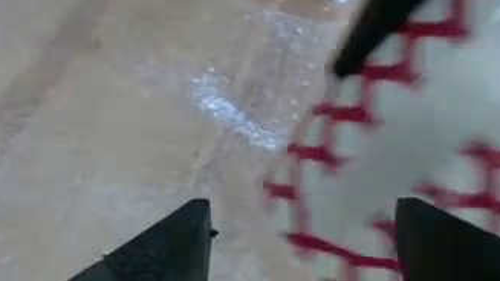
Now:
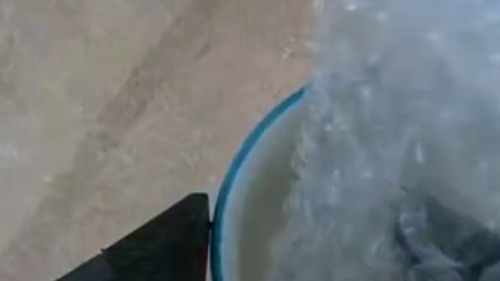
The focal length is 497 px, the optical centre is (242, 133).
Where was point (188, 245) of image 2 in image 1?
on the gripper
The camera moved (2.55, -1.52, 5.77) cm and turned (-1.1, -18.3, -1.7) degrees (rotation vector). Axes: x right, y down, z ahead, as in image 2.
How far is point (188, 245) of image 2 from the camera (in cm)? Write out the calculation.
Same point in image 1: it moves with the camera, so can't triangulate
Estimated depth ≈ 8.7 cm
